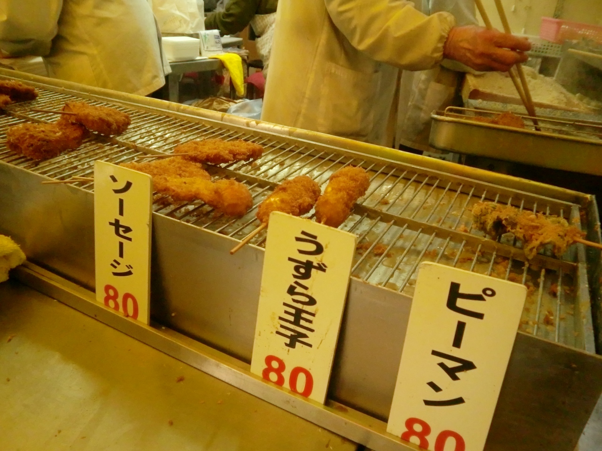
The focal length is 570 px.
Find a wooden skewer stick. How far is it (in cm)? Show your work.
Location: (162, 155)
Endpoints: (136, 157), (191, 154)
Size in pixels = sqrt((191 - 136)^2 + (157 - 154)^2) = 55 px
Actual size: about 6.2 cm
Depth = focal length * actual size / size in pixels = 570 * 6.2 / 55 = 64.3 cm
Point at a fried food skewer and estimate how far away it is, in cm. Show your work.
Location: (195, 184)
Endpoints: (123, 163), (252, 204)
Size in pixels = sqrt((252 - 123)^2 + (204 - 163)^2) = 135 px
Actual size: about 13.0 cm
Depth = focal length * actual size / size in pixels = 570 * 13.0 / 135 = 54.9 cm
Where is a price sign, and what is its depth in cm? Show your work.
Location: (301, 304)
Endpoints: (292, 390), (309, 221)
Size in pixels = sqrt((309 - 292)^2 + (390 - 221)^2) = 170 px
Actual size: about 13.3 cm
Depth = focal length * actual size / size in pixels = 570 * 13.3 / 170 = 44.6 cm
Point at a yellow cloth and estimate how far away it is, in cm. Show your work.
Location: (233, 70)
Endpoints: (225, 53), (244, 94)
Size in pixels = sqrt((244 - 225)^2 + (94 - 53)^2) = 45 px
Actual size: about 13.4 cm
Depth = focal length * actual size / size in pixels = 570 * 13.4 / 45 = 169.7 cm
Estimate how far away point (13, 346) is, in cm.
51.0
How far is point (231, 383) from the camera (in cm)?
48.9
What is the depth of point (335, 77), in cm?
93.7
